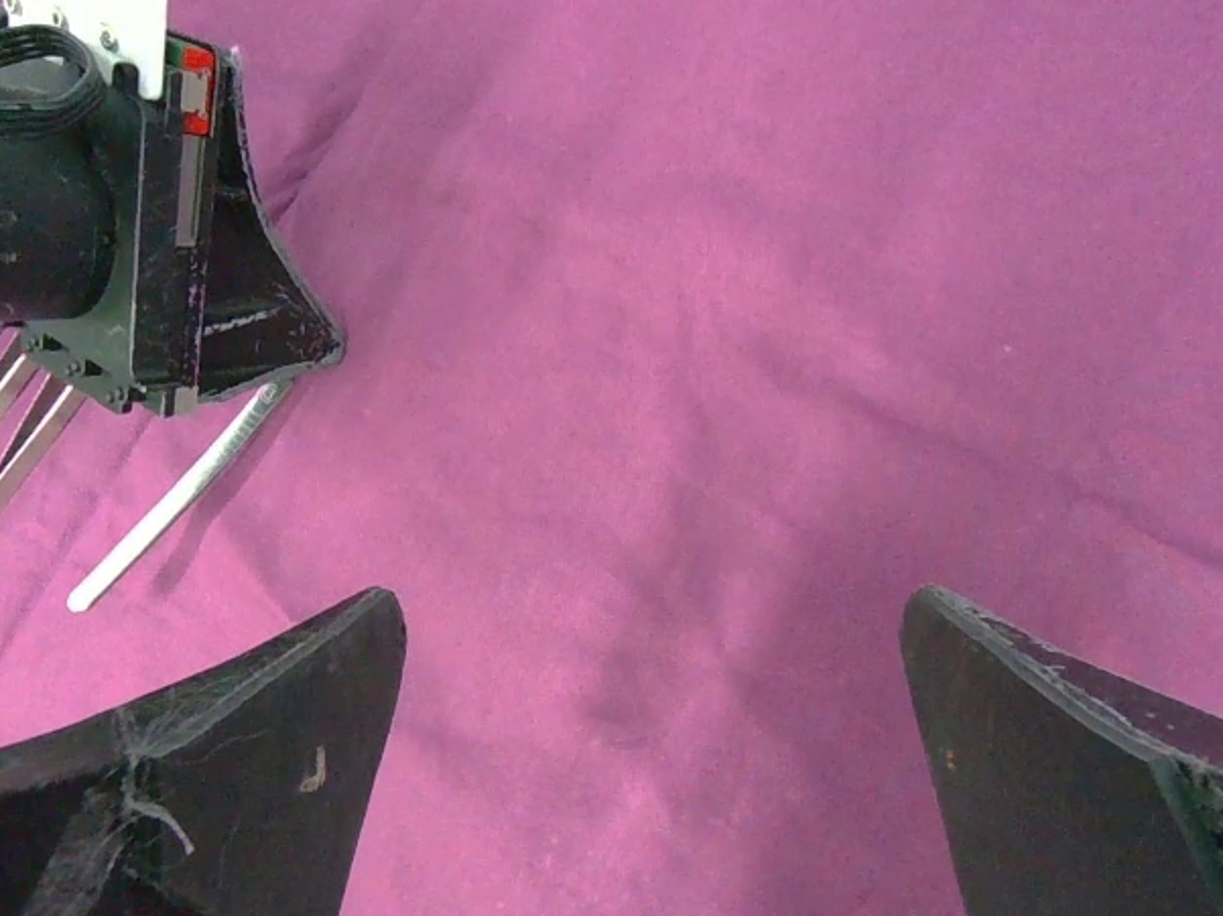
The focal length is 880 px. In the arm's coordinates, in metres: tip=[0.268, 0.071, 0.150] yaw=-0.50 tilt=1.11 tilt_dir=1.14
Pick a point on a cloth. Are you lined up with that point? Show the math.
Cloth: pixel (860, 299)
Going straight down, the gripper lands at: (724, 651)
Offset right in the image ~ 0.050 m
Offset up in the image ~ 0.121 m
Image right, in the arm's axes = (cos(yaw), sin(yaw)) = (cos(-0.50), sin(-0.50)) = (0.878, -0.479)
Image up, in the arm's axes = (-sin(yaw), cos(yaw)) = (0.479, 0.878)
Move = offset right * image right + offset up * image up = 0.050 * (0.878, -0.479) + 0.121 * (0.479, 0.878) = (0.102, 0.082) m
Target = tip + move = (0.268, 0.071) + (0.102, 0.082) = (0.370, 0.153) m
Distance to move = sqrt(0.102**2 + 0.082**2) = 0.131 m
Lined up (within 0.02 m)? 0.131 >= 0.02, so no
